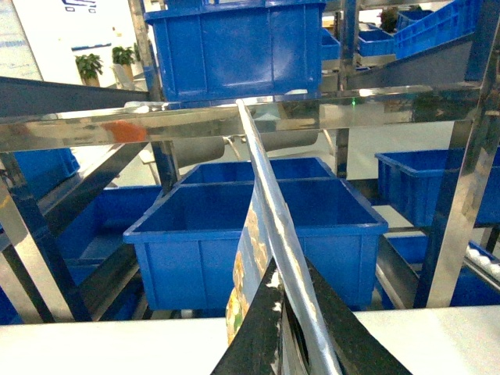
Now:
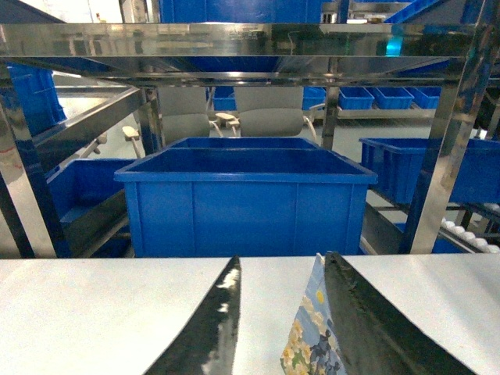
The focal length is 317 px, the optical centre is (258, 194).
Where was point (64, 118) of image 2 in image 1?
[77, 167]
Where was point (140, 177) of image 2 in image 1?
[148, 238]
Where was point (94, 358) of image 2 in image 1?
out of view
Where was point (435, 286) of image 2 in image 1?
[453, 348]
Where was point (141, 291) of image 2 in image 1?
[153, 360]
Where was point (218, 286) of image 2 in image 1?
on the gripper
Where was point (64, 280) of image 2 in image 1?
[80, 349]
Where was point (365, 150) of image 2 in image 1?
[381, 167]
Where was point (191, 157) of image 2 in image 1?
[203, 194]
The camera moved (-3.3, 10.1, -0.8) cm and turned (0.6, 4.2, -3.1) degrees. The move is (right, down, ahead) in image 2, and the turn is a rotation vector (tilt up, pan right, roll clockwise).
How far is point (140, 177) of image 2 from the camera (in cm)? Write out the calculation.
Match in image 1: (148, 238)
Lens distortion: small
Without the rotation = (148, 238) rotated by (-0.6, -4.2, 3.1) degrees = (119, 236)
Parallax in y = 236 - 177 = 59 px
Pixels from centre = 236 - 194 = 42 px
Depth = (focal length * move down - pixels from centre * move ahead) / parallax = (317 * 10.1 - 42 * (-0.8)) / 59 = (3201.7 - (-33.6)) / 59 = 3235.3 / 59 = 54.8 cm
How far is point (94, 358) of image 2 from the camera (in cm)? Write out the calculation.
Match in image 1: out of view, so can't triangulate
Depth: about 36.7 cm
